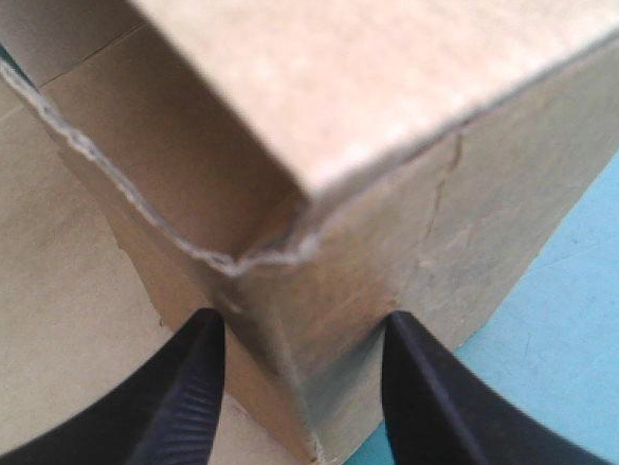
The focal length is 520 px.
Is the surface at (95, 276) nearer the camera than the surface at (413, 352) is? Reply YES or NO.
Answer:
NO
I need to know which of the teal-green cover located at (564, 331) and the surface at (315, 359) is farther from the camera.
Answer:
The teal-green cover located at (564, 331) is further.
Where along the depth axis is the surface at (18, 301), counting from the camera?
Answer:
Estimated at 10.8 in.
From where this photo was taken, how far away is the surface at (496, 229)?
Answer:
4.9 in, roughly.
